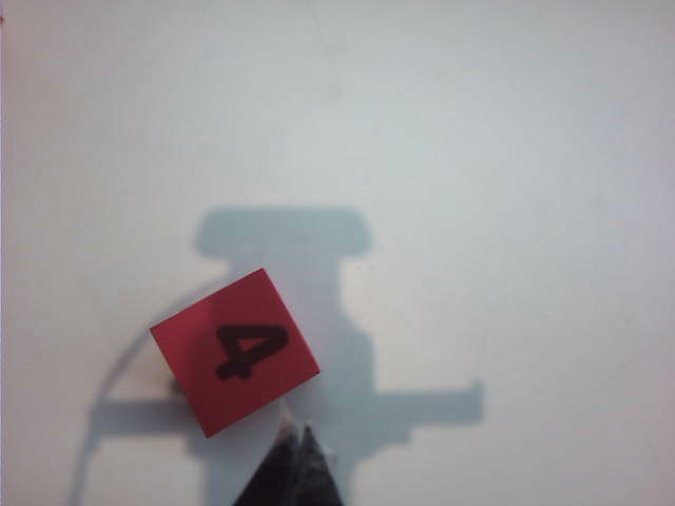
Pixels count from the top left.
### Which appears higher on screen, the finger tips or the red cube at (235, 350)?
the red cube at (235, 350)

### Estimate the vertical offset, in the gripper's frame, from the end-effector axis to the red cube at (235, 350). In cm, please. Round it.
5 cm down

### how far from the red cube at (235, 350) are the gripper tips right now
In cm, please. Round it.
around 10 cm

